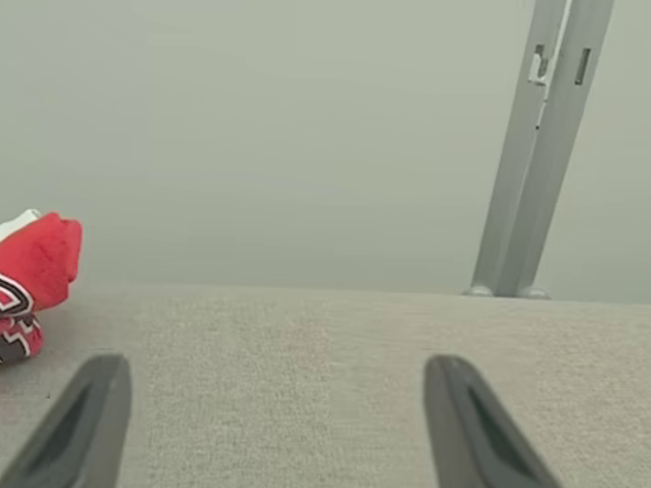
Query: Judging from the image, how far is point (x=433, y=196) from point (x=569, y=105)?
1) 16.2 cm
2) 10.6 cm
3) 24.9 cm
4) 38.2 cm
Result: 1
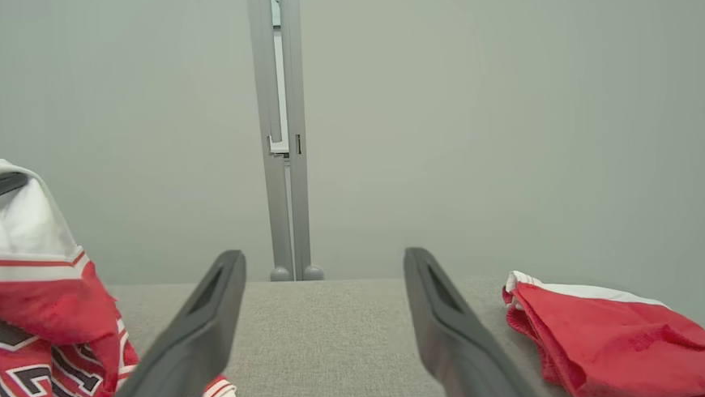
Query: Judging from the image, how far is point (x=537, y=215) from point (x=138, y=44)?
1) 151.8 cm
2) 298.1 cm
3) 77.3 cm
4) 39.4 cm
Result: 3
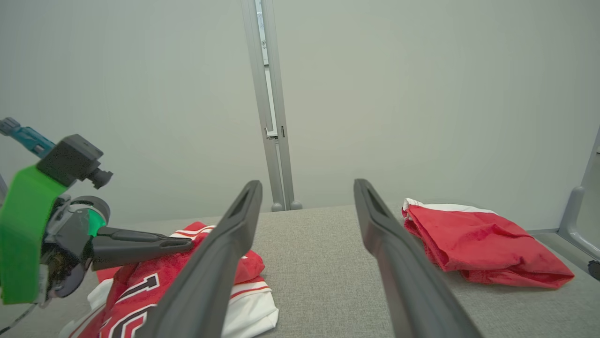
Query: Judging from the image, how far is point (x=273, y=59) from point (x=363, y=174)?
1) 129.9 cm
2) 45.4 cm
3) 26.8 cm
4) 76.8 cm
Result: 2
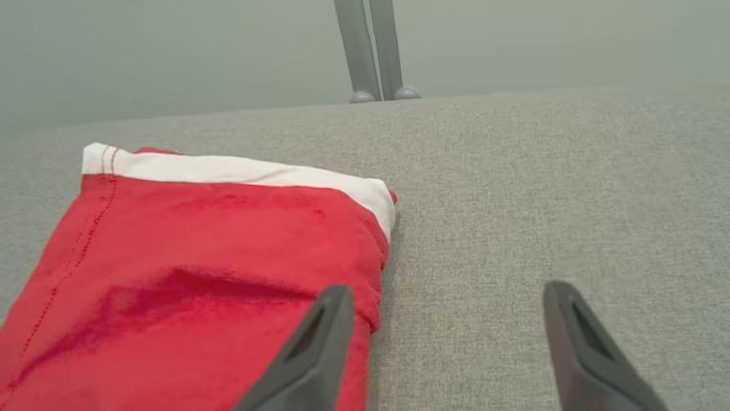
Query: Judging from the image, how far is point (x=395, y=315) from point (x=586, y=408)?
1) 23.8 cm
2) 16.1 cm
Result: 2
